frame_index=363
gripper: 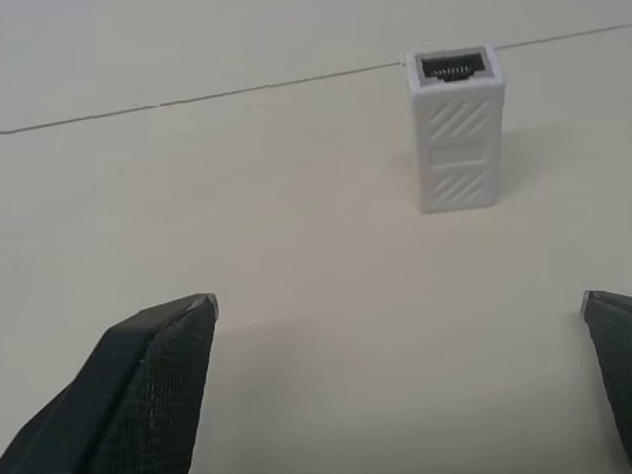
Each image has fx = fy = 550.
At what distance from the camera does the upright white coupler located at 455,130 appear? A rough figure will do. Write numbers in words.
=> Eleven centimetres.
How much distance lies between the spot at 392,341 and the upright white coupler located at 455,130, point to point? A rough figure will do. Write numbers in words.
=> Four centimetres.
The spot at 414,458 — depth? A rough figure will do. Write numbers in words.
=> Nine centimetres.
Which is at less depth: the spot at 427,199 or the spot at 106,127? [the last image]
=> The spot at 427,199.
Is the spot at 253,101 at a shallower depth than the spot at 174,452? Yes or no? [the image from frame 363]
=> No.
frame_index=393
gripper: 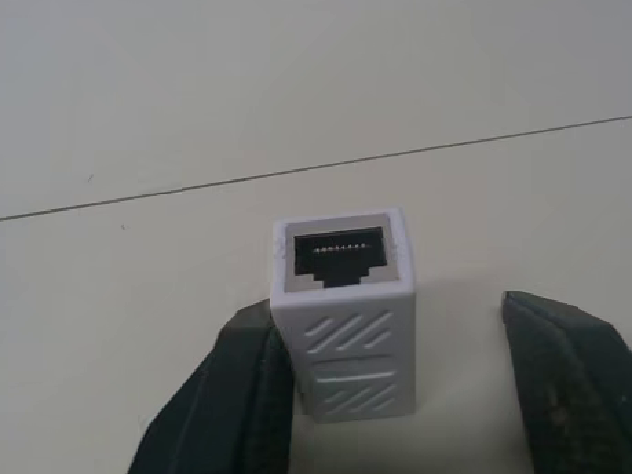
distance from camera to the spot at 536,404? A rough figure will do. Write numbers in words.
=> Eight centimetres.
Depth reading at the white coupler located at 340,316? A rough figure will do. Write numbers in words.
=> Eight centimetres.
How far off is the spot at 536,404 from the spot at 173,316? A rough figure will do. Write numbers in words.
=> Seven centimetres.
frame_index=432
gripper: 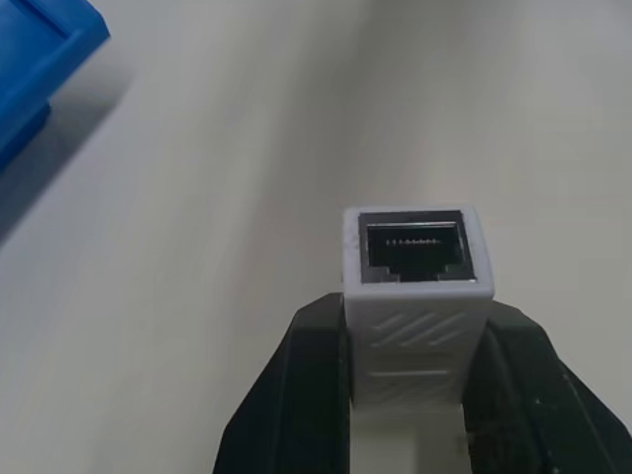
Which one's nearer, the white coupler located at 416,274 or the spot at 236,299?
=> The white coupler located at 416,274.
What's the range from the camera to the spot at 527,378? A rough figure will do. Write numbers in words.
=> Seven centimetres.
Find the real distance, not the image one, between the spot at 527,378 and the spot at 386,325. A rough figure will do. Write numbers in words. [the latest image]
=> Two centimetres.
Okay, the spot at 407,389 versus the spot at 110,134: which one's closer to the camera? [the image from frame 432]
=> The spot at 407,389.
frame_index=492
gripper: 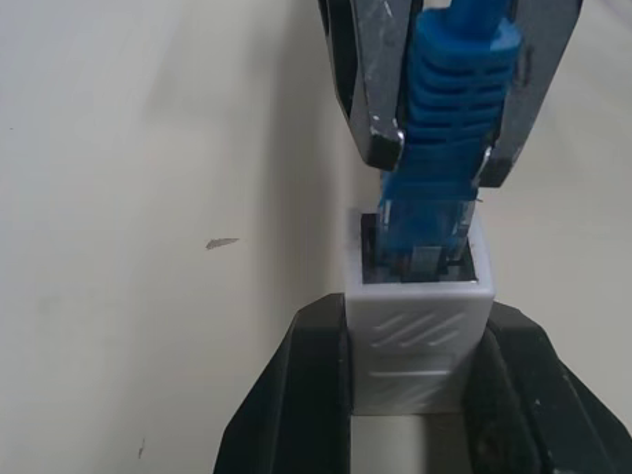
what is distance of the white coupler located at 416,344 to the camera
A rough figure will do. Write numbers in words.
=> Eight centimetres.
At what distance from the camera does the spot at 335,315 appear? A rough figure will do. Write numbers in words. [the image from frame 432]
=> Eight centimetres.
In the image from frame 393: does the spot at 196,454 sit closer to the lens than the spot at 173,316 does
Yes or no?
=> Yes.
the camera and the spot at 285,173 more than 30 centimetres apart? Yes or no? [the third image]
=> No.
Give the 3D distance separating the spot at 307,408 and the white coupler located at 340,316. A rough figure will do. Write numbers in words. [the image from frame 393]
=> Two centimetres.
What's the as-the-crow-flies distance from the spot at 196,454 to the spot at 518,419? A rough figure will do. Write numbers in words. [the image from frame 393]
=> Five centimetres.
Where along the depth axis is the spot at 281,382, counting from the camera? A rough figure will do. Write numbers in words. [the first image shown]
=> Ten centimetres.
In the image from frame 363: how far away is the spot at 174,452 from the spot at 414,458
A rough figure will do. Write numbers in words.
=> Four centimetres.
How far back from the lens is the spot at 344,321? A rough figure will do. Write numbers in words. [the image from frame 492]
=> Eight centimetres.
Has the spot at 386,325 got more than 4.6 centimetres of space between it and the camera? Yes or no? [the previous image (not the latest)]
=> Yes.
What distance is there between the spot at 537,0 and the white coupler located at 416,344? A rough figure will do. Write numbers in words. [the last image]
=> Five centimetres.
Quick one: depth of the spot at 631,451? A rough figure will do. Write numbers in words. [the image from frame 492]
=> Six centimetres.
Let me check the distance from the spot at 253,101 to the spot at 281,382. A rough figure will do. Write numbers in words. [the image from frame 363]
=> Ten centimetres.
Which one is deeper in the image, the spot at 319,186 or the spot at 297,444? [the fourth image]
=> The spot at 319,186.
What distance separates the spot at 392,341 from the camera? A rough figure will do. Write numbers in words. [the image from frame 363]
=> Ten centimetres.
